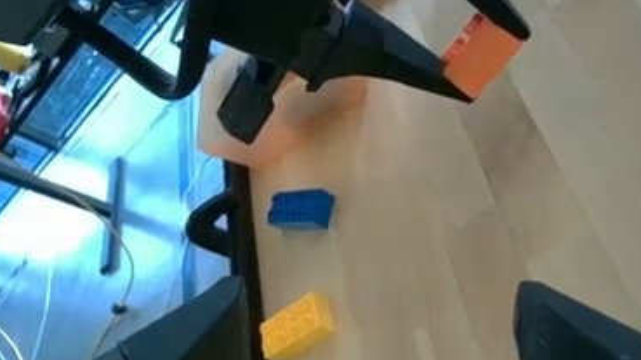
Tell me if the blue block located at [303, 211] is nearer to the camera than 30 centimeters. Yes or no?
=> No.
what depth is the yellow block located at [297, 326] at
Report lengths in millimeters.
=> 456 millimeters.
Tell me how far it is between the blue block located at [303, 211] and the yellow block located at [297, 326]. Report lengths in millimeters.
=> 107 millimeters.
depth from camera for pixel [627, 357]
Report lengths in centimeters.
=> 7.1 centimeters.
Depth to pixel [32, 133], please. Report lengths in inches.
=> 143.6 inches.
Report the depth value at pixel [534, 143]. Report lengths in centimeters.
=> 38.9 centimeters.
